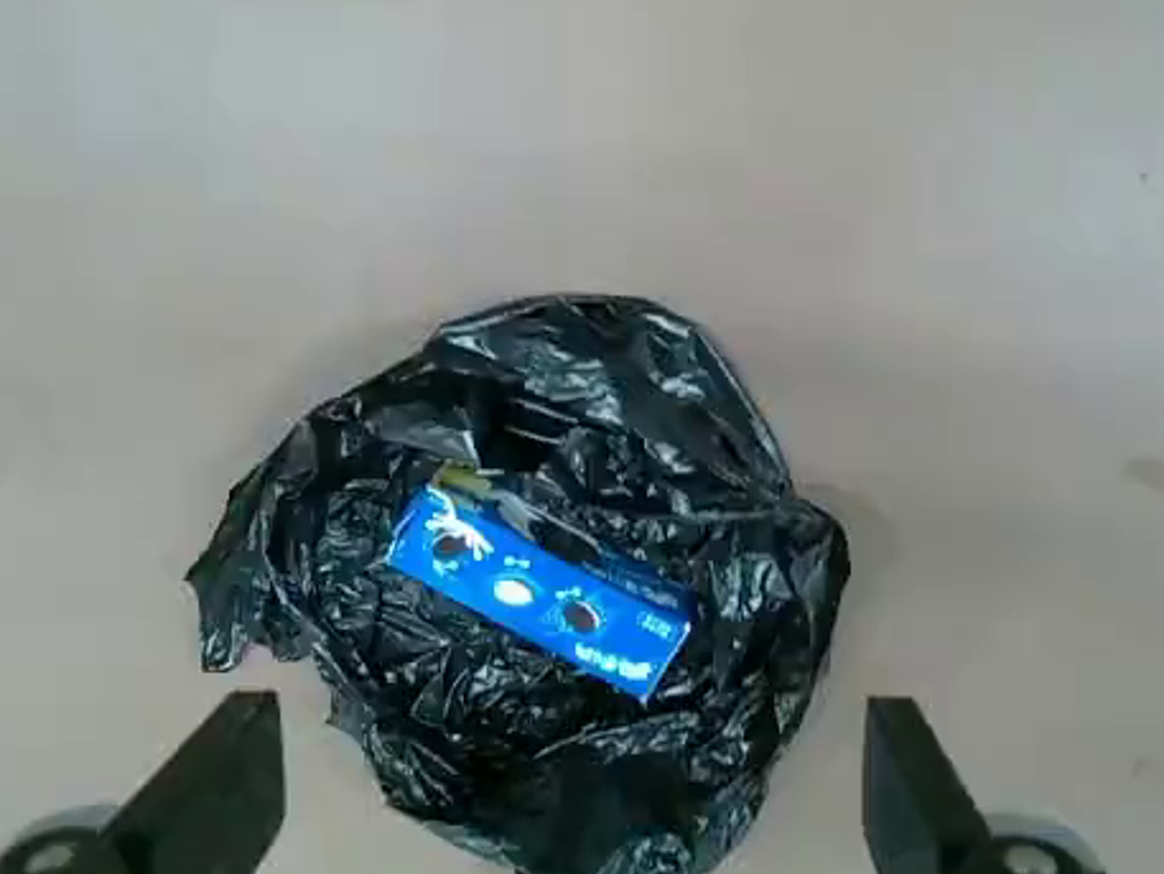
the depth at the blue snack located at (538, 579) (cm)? Around 57.1 centimeters
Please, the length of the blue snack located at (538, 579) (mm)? Around 176 millimeters
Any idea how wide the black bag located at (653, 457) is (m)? Around 0.344 meters
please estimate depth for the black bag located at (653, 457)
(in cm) Around 52.3 centimeters
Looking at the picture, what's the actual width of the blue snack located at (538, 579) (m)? Around 0.065 meters
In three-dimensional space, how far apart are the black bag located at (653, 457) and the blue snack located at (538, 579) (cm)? Around 10.9 centimeters
